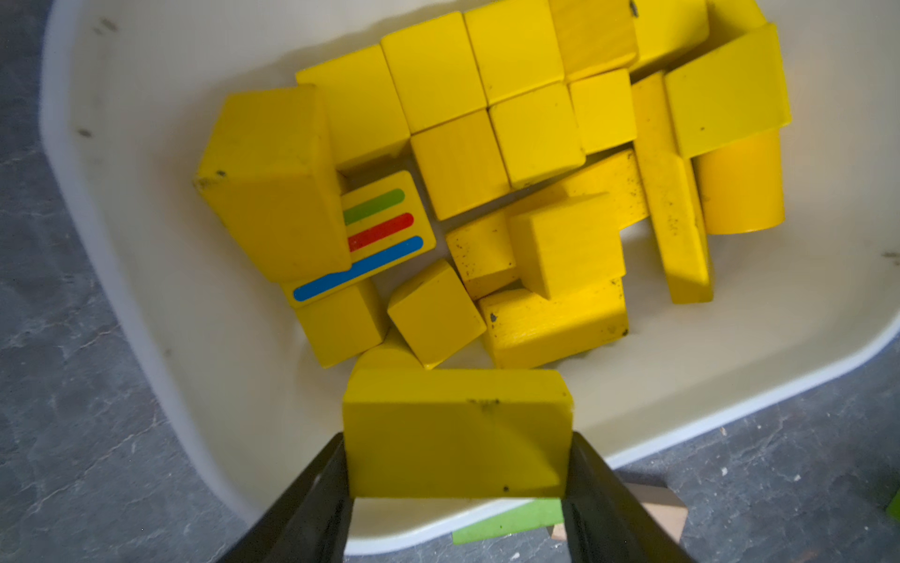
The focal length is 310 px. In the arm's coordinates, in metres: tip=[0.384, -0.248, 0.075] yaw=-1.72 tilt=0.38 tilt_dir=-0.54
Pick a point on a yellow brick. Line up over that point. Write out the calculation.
Yellow brick: pixel (454, 434)
Spot straight below the gripper: (454, 451)
Offset right in the picture ≈ -0.001 m
Offset up in the picture ≈ 0.012 m
Picture right, in the arm's axes = (cos(yaw), sin(yaw)) = (cos(-1.72), sin(-1.72)) = (-0.149, -0.989)
Picture up, in the arm's axes = (-sin(yaw), cos(yaw)) = (0.989, -0.149)
Move = offset right · picture right + offset up · picture up = -0.001 · (-0.149, -0.989) + 0.012 · (0.989, -0.149) = (0.012, -0.001) m
Target = tip + move = (0.384, -0.248) + (0.012, -0.001) = (0.396, -0.249) m
Distance to move = √(0.012² + (-0.001)²) = 0.012 m
Lined up already (within 0.02 m)? 0.012 < 0.02, so yes
